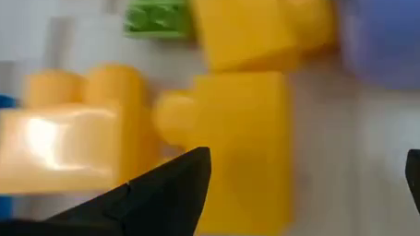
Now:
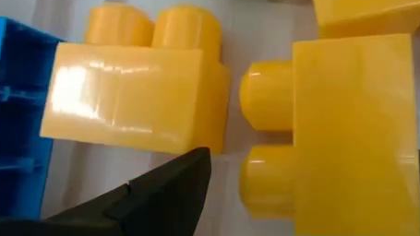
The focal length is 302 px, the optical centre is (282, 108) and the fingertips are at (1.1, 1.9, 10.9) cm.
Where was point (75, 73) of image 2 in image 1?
[18, 132]
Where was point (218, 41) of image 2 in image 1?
[140, 89]
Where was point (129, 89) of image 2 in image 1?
[66, 139]
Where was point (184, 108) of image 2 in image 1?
[112, 147]
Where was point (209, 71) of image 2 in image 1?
[131, 114]
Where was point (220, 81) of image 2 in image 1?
[144, 121]
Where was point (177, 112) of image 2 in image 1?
[107, 151]
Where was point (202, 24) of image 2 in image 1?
[125, 78]
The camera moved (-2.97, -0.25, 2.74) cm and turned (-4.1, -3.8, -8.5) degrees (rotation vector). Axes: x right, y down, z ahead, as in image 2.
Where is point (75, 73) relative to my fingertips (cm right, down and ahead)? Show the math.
In image 1: (18, 132)
Lens distortion: small
Without the rotation = (18, 132) rotated by (4.1, 3.8, 8.5) degrees = (52, 74)
Disparity in x = 52 - 75 = -23 px
Pixels from centre = 52 - 282 = -230 px
Depth = (focal length * move right - pixels from centre * move ahead) / disparity = (302 * (-2.97) - (-230) * 2.74) / (-23) = (-896.94 - (-630.2)) / (-23) = -266.74 / (-23) = 11.6 cm
Right of the camera = (x - centre x) * depth / focal length = (75 - 282) * 11.6 / 302 = -8.0 cm
Down from the camera = (y - centre y) * depth / focal length = (73 - 108) * 11.6 / 302 = -1.3 cm
From the fingertips = (right, down, depth) - fingertips = (-8.0, -1.3, 11.6) - (1.1, 1.9, 10.9) = (-9.1, -3.2, 0.7) cm
Would closing now pinch that exact spot? no
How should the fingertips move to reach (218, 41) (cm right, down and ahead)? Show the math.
In image 1: (140, 89)
Lens distortion: small
Without the rotation = (140, 89) rotated by (4.1, 3.8, 8.5) degrees = (168, 49)
Disparity in x = 168 - 218 = -50 px
Pixels from centre = 168 - 282 = -114 px
Depth = (focal length * move right - pixels from centre * move ahead) / disparity = (302 * (-2.97) - (-114) * 2.74) / (-50) = (-896.94 - (-312.36)) / (-50) = -584.58 / (-50) = 11.7 cm
Right of the camera = (x - centre x) * depth / focal length = (218 - 282) * 11.7 / 302 = -2.5 cm
Down from the camera = (y - centre y) * depth / focal length = (41 - 108) * 11.7 / 302 = -2.6 cm
From the fingertips = (right, down, depth) - fingertips = (-2.5, -2.6, 11.7) - (1.1, 1.9, 10.9) = (-3.6, -4.5, 0.8) cm
Would closing now pinch that exact spot? no
